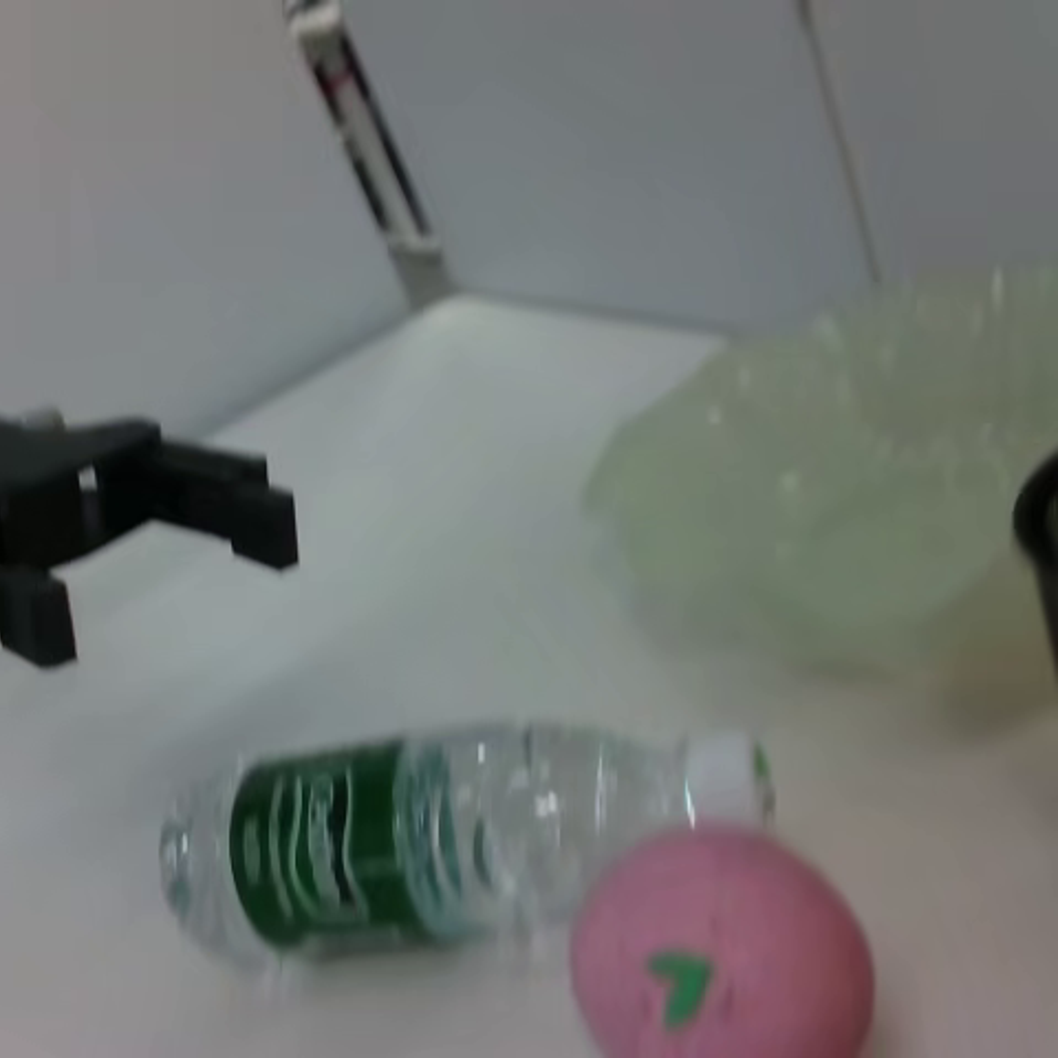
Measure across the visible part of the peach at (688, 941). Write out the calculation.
Actual size ≈ 6.5 cm
Edge pixels: (574, 941), (867, 941)
Apparent size = 867 - 574 = 293 px
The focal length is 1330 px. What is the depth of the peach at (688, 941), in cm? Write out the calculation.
Depth = focal length * actual size / apparent size = 1330 * 6.5 / 293 = 29.5 cm
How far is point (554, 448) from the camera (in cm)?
66.5
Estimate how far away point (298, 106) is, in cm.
88.0
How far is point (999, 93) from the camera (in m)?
0.493
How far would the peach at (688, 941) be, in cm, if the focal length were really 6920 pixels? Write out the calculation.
Depth = focal length * actual size / apparent size = 6920 * 6.5 / 293 = 153.5 cm
